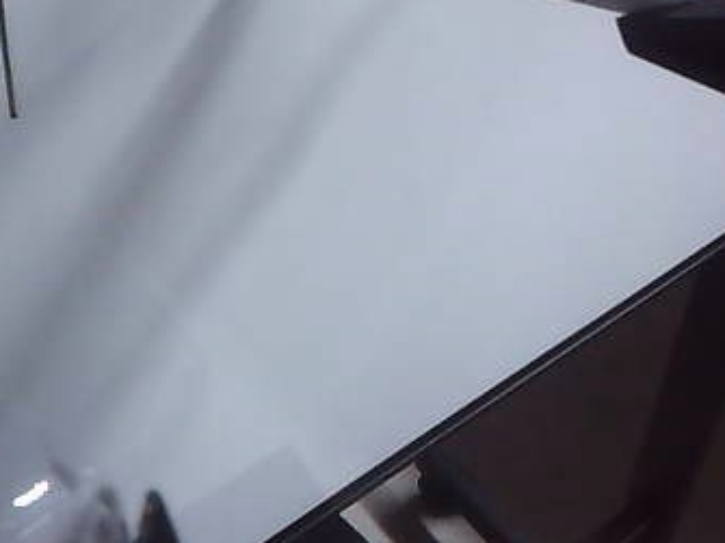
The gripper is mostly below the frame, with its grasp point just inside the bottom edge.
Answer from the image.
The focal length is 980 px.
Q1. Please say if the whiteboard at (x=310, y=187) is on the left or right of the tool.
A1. Right

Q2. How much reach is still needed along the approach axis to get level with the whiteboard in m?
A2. About 0.229 metres

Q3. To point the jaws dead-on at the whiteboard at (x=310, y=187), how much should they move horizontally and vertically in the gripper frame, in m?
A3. 0.039 metres right, 0.103 metres down

